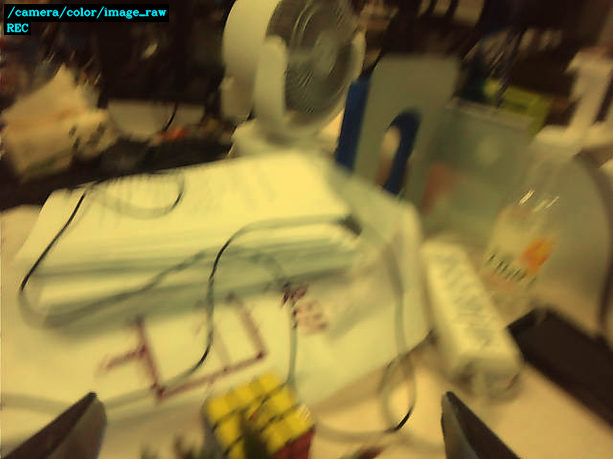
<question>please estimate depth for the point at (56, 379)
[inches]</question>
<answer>~13.7 in</answer>
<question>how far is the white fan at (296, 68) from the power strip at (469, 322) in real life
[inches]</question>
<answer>~18.7 in</answer>
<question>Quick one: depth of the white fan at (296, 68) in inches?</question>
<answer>~27.4 in</answer>
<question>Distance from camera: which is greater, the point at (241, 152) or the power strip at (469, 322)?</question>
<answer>the point at (241, 152)</answer>
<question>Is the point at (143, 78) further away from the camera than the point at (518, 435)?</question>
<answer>yes</answer>
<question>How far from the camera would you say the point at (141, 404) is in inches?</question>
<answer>~13.2 in</answer>
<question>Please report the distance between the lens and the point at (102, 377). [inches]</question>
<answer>~13.8 in</answer>
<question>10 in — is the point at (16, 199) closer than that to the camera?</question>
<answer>no</answer>
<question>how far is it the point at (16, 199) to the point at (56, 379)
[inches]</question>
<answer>~13.3 in</answer>
